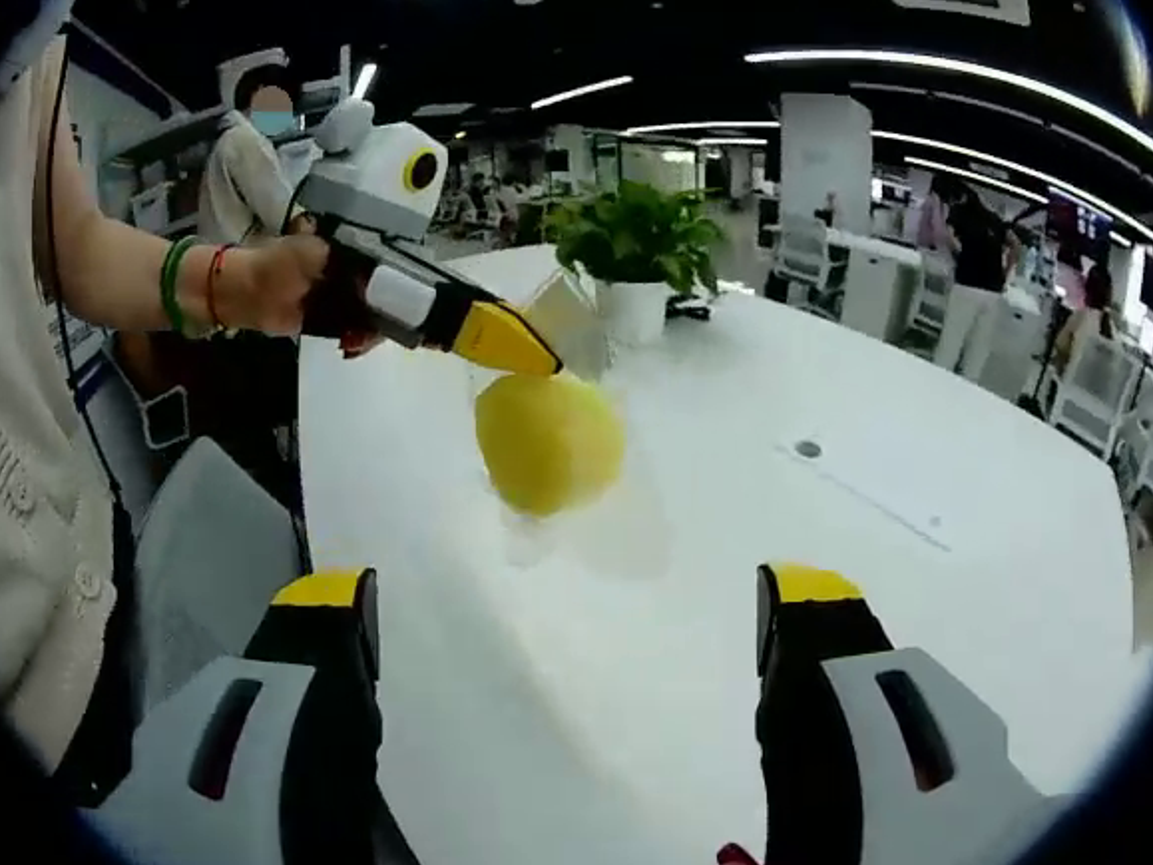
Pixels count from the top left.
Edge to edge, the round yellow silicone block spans 0.074 m.
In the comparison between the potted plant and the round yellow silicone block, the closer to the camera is the round yellow silicone block.
